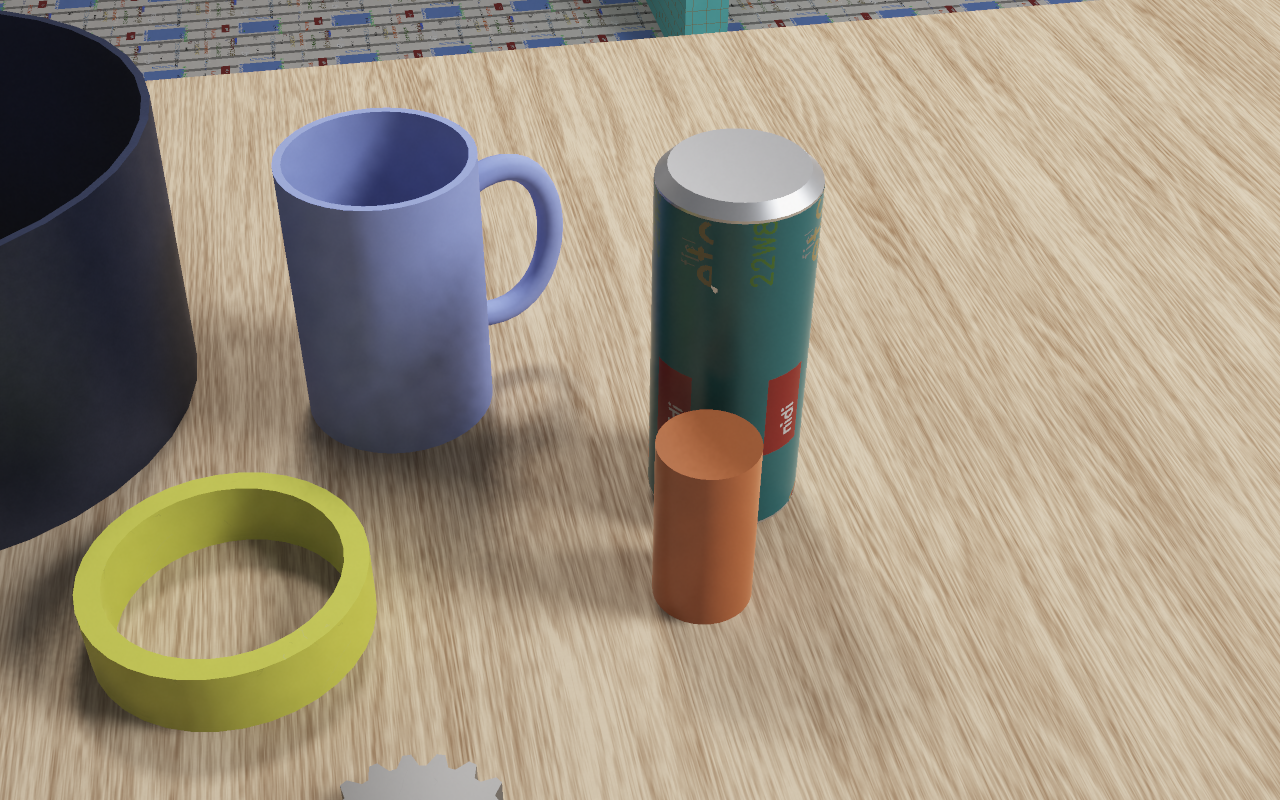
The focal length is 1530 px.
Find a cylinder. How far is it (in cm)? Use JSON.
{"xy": [705, 515], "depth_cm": 47.2}
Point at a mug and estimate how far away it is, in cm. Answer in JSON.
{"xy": [399, 272], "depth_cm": 51.9}
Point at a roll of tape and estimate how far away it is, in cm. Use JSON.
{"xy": [245, 676], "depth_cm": 45.5}
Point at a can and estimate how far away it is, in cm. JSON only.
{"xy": [735, 290], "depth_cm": 46.9}
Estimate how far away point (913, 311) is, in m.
0.64
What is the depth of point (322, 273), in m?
0.52
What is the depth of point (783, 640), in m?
0.50
